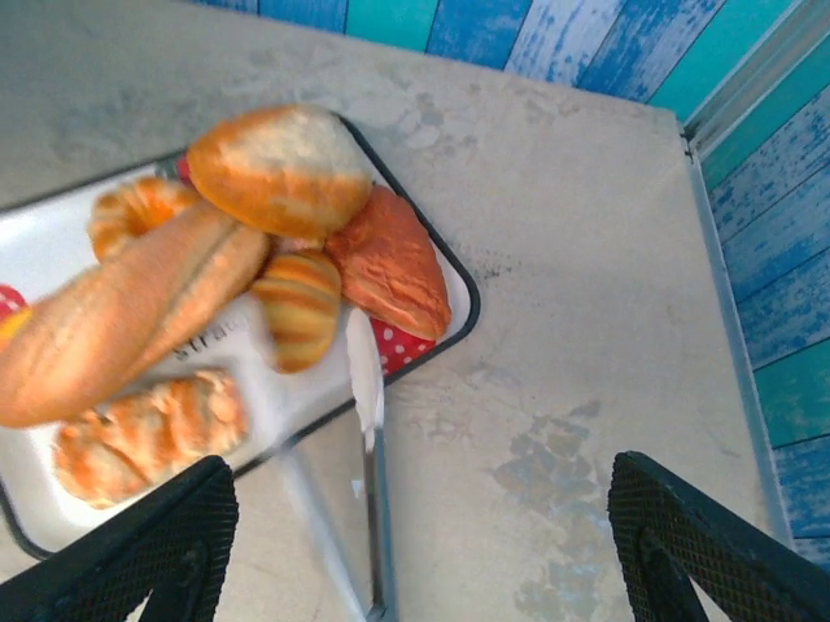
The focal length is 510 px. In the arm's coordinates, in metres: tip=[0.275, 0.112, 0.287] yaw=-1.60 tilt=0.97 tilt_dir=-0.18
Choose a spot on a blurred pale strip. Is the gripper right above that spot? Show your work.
Blurred pale strip: pixel (366, 376)
Where the gripper would land: (338, 541)
Gap right in the image ≈ 0.012 m
Gap up in the image ≈ 0.111 m
Image right, in the arm's axes = (cos(yaw), sin(yaw)) = (cos(-1.60), sin(-1.60)) = (-0.029, -1.000)
Image up, in the arm's axes = (-sin(yaw), cos(yaw)) = (1.000, -0.029)
Move = gap right × image right + gap up × image up = 0.012 × (-0.029, -1.000) + 0.111 × (1.000, -0.029) = (0.111, -0.015) m
New position = tip + move = (0.275, 0.112) + (0.111, -0.015) = (0.386, 0.097) m
Length of the move = √(0.111² + (-0.015)²) = 0.112 m
Lined up (within 0.02 m)? 0.112 ≥ 0.02, so no
